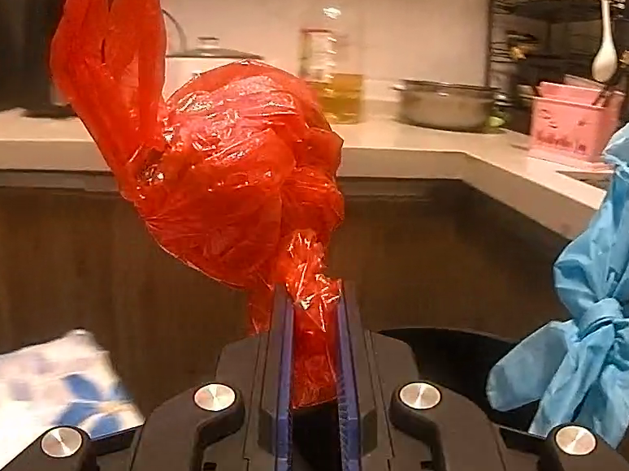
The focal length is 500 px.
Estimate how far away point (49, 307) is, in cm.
78.4
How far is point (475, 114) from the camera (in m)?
1.16
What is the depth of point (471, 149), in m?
0.87
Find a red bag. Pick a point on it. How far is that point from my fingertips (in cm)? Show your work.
Where the fingertips would meet: pixel (314, 309), depth ≈ 13.1 cm
Red bag: pixel (230, 184), depth ≈ 12.6 cm
Forward = object depth - fingertip depth = 12.6 - 13.1 = -0.5 cm
Right of the fingertips ≈ -2.1 cm
Down from the fingertips ≈ -3.3 cm
Total distance = √(forward² + right² + down²) = √((-0.5)² + (-2.1)² + (-3.3)²) = 3.9 cm
